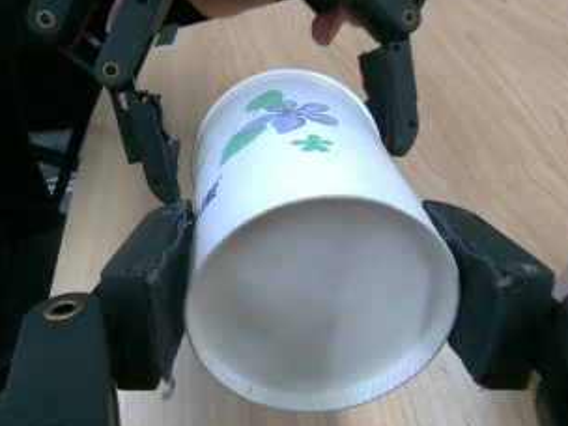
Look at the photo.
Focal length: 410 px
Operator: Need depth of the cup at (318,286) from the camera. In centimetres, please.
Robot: 7.5 cm
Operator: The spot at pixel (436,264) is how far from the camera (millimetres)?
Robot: 75 mm
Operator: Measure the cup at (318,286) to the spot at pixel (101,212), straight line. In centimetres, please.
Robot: 25.7 cm
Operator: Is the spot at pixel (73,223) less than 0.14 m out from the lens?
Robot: no
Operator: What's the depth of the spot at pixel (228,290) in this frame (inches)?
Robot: 2.9 in
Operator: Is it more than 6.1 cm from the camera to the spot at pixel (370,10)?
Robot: yes
